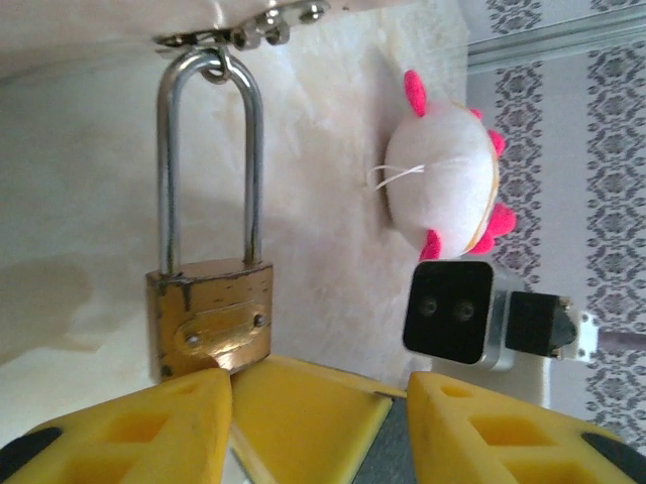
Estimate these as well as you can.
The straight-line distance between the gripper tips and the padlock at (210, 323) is 3.0 centimeters.
